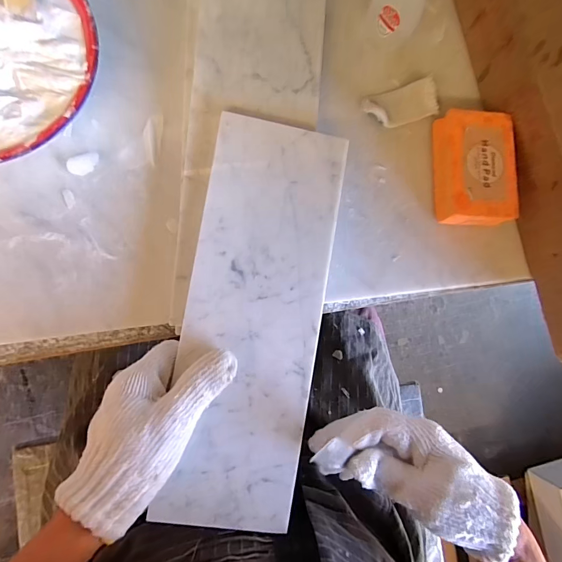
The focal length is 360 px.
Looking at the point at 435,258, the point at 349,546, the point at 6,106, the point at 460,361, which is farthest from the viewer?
the point at 460,361

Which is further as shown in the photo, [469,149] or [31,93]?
[469,149]

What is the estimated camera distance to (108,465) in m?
0.215

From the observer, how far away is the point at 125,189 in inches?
11.56

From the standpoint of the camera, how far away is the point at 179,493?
0.257m

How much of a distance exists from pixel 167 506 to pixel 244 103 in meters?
0.310

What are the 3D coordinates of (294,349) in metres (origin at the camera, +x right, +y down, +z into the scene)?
(0.010, 0.052, 0.273)

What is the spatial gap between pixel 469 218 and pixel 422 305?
915mm

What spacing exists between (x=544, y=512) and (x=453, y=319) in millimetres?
556

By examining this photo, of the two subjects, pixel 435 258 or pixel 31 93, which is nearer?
pixel 31 93

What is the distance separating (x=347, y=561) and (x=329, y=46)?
0.420m

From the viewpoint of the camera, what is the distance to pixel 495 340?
3.667ft

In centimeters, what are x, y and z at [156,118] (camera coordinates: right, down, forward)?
(-10.4, -13.6, 30.0)

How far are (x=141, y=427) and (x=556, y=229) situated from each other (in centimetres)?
34.9

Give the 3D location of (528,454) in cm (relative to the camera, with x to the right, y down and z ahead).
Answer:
(74.4, 52.2, 108.3)

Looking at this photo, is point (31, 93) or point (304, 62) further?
point (304, 62)

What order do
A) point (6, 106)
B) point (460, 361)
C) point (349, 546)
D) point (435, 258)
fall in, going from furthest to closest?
point (460, 361), point (435, 258), point (349, 546), point (6, 106)

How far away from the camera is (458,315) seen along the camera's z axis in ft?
3.799

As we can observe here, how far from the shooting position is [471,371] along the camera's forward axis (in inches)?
44.17

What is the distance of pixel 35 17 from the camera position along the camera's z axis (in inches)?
9.60

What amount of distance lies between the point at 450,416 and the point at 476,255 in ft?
3.125

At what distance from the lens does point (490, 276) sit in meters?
0.330

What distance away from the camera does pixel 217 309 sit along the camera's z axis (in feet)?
0.881
